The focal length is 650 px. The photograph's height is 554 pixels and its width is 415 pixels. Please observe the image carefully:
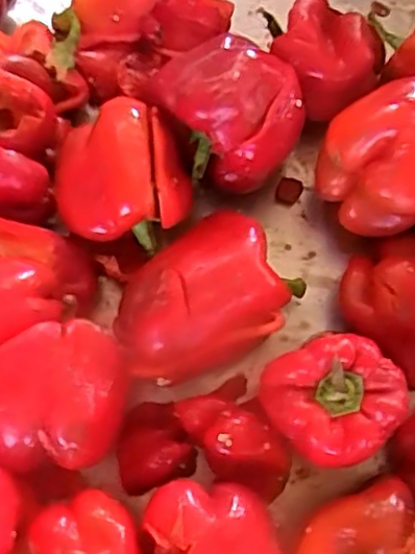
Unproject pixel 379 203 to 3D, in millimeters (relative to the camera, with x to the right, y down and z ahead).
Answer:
(126, -53, 482)

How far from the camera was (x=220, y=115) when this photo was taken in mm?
478

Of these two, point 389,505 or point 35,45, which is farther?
point 35,45

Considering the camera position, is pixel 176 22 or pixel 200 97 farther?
pixel 176 22

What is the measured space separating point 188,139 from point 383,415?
0.25 metres

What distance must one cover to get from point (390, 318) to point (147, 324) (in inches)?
7.01

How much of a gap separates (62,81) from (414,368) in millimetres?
367

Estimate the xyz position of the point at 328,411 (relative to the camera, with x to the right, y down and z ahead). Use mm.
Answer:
(80, 88, 420)

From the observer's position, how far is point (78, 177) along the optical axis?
47.4cm

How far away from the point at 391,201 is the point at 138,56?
0.25 m

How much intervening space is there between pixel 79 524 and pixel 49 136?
0.991ft

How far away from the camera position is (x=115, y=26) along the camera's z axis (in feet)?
1.89

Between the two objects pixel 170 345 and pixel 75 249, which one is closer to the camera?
pixel 170 345

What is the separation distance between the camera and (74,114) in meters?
0.60

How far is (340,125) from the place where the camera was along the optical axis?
0.48m

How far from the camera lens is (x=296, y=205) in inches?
21.98

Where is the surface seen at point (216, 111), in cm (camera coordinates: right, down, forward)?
(0.6, -12.0, 47.9)

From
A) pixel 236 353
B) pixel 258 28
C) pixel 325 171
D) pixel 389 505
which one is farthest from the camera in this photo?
pixel 258 28

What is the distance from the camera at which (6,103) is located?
528 mm

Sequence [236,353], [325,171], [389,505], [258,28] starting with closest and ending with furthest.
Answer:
1. [389,505]
2. [236,353]
3. [325,171]
4. [258,28]

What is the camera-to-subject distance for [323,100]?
53.9 centimetres

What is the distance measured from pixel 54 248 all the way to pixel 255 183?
0.548 feet

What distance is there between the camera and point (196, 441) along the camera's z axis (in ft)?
1.48
